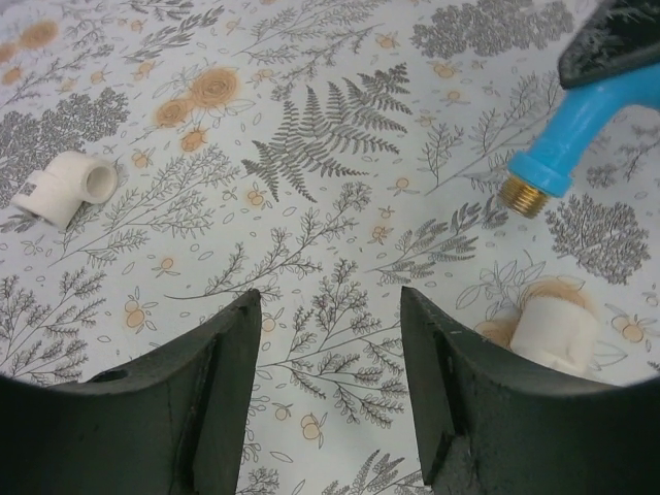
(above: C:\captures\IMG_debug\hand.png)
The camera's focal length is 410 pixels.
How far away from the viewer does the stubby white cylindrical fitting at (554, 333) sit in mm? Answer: The distance between the lens and the stubby white cylindrical fitting at (554, 333) is 207 mm.
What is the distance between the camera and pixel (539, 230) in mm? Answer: Pixel (539, 230) appears at a camera distance of 263 mm.
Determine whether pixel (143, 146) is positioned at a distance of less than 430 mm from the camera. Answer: Yep
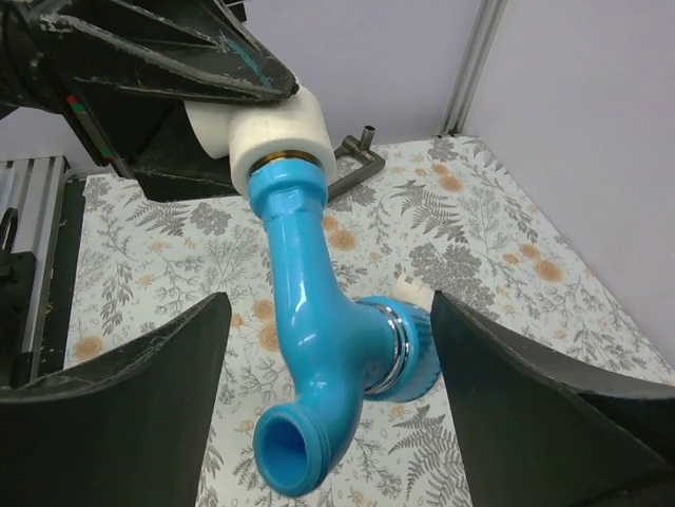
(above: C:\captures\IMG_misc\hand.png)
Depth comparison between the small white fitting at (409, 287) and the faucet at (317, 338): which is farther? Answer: Of the small white fitting at (409, 287) and the faucet at (317, 338), the one farther from the camera is the small white fitting.
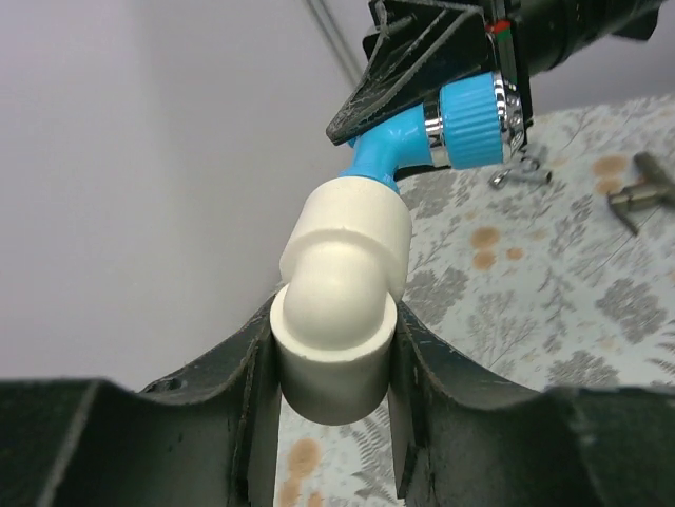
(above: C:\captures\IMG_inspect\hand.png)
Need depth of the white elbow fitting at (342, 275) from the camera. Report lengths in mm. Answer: By my estimate, the white elbow fitting at (342, 275) is 109 mm from the camera.
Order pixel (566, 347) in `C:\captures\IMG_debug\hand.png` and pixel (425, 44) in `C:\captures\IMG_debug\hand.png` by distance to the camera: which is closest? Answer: Of pixel (566, 347) in `C:\captures\IMG_debug\hand.png` and pixel (425, 44) in `C:\captures\IMG_debug\hand.png`, the shallower in depth is pixel (566, 347) in `C:\captures\IMG_debug\hand.png`.
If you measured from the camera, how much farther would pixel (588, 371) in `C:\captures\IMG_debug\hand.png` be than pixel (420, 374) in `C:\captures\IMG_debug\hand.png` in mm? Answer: Compared with pixel (420, 374) in `C:\captures\IMG_debug\hand.png`, pixel (588, 371) in `C:\captures\IMG_debug\hand.png` is farther from the lens by 111 mm.
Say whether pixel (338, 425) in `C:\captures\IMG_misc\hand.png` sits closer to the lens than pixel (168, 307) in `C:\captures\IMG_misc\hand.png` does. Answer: Yep
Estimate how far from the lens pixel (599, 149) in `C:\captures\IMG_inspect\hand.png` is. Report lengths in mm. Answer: By my estimate, pixel (599, 149) in `C:\captures\IMG_inspect\hand.png` is 563 mm from the camera.
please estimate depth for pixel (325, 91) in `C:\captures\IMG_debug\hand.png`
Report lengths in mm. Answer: The distance between the camera and pixel (325, 91) in `C:\captures\IMG_debug\hand.png` comes out to 331 mm.
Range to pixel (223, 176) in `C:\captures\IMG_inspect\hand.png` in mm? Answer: The range from the camera to pixel (223, 176) in `C:\captures\IMG_inspect\hand.png` is 663 mm.
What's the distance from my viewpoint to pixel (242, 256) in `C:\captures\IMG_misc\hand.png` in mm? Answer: The depth of pixel (242, 256) in `C:\captures\IMG_misc\hand.png` is 570 mm.
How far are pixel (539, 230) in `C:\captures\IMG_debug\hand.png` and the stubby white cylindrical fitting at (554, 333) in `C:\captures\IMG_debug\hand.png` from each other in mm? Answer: The 3D distance between pixel (539, 230) in `C:\captures\IMG_debug\hand.png` and the stubby white cylindrical fitting at (554, 333) in `C:\captures\IMG_debug\hand.png` comes to 82 mm.
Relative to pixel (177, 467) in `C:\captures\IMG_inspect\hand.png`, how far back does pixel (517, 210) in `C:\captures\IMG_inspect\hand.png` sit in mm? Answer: The additional distance from the camera to pixel (517, 210) in `C:\captures\IMG_inspect\hand.png`, beyond pixel (177, 467) in `C:\captures\IMG_inspect\hand.png`, is 513 mm.
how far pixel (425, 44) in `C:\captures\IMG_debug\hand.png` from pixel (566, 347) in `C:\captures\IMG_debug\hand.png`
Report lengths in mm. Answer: In the real scene, pixel (425, 44) in `C:\captures\IMG_debug\hand.png` and pixel (566, 347) in `C:\captures\IMG_debug\hand.png` are separated by 263 mm, point to point.
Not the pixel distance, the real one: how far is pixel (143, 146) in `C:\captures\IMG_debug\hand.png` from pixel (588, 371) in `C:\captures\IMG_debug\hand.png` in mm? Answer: Taking depth into account, pixel (143, 146) in `C:\captures\IMG_debug\hand.png` and pixel (588, 371) in `C:\captures\IMG_debug\hand.png` are 355 mm apart.
